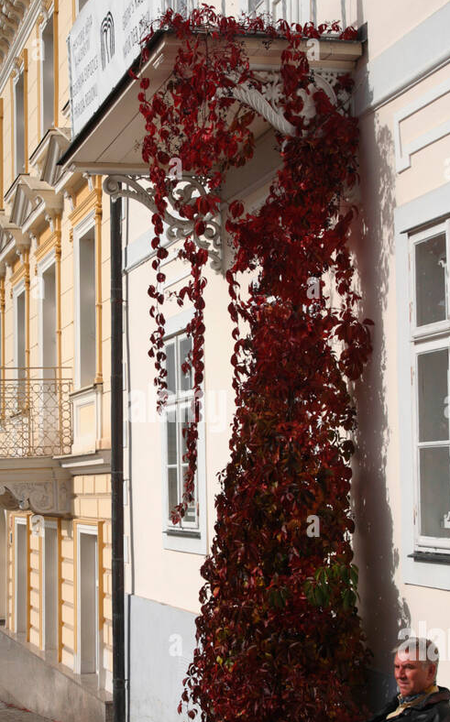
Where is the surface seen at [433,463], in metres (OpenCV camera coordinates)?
(1.09, 0.54, 6.09)

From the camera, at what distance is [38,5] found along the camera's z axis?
16848mm

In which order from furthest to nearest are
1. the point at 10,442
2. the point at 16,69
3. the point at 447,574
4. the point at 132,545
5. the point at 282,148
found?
the point at 16,69 > the point at 10,442 > the point at 132,545 > the point at 282,148 > the point at 447,574

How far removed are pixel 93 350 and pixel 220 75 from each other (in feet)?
25.3

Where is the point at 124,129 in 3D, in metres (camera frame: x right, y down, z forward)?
(-0.76, -1.72, 8.77)

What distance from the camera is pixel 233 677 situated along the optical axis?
630cm

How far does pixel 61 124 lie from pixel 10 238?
11.3 feet

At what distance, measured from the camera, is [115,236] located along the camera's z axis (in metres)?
12.4

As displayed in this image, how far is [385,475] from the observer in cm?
651

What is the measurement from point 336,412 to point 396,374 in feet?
1.54

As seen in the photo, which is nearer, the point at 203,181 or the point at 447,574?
the point at 447,574

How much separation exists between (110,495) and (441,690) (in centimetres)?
742

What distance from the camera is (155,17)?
7.50 metres

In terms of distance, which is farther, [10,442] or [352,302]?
[10,442]

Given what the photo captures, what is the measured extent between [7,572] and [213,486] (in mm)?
11012

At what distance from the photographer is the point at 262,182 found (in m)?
8.42

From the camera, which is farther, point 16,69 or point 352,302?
point 16,69

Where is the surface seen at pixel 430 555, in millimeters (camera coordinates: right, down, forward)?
(1063, 1008, 5970)

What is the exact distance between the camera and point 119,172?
9.61m

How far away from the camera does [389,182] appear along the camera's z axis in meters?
6.57

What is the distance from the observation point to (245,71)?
6852mm

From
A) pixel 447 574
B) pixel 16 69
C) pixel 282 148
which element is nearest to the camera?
pixel 447 574

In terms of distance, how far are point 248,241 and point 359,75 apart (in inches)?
46.6
